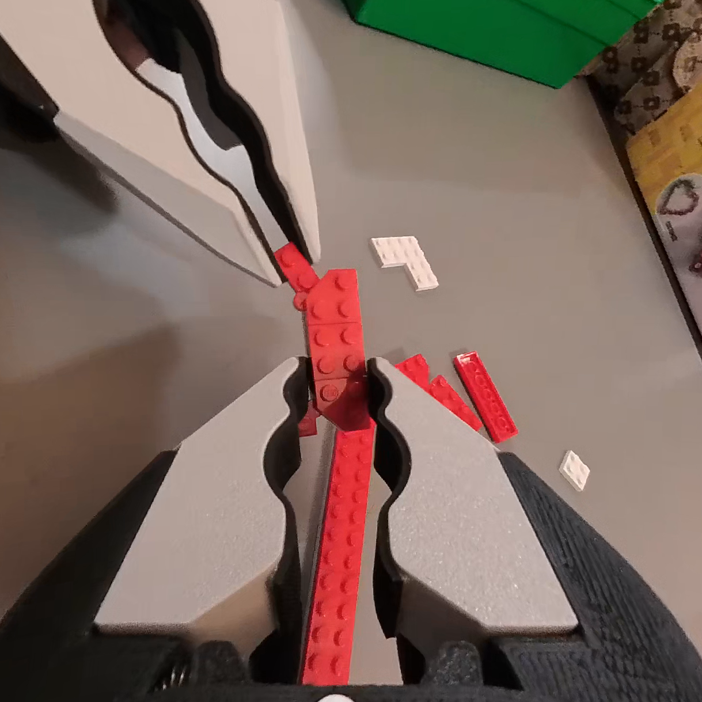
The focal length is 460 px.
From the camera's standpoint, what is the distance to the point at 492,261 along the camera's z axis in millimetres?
305

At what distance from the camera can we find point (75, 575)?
0.066 metres

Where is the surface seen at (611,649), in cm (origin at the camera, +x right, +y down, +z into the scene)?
(3.4, 3.9, 5.7)

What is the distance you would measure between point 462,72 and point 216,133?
0.311 m

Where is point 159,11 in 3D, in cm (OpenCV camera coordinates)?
(-5.3, -9.1, 13.8)

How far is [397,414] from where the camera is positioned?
106mm

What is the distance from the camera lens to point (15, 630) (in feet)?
0.190

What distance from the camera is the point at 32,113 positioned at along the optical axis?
186 millimetres

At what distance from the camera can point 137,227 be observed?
0.186 m

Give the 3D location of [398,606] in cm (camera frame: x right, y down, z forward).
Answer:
(0.7, 4.0, 6.8)

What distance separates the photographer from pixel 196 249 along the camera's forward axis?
0.640 feet

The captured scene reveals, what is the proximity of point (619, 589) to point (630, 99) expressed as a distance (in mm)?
622

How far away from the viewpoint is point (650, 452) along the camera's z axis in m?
0.297

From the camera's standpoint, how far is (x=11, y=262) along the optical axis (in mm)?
156
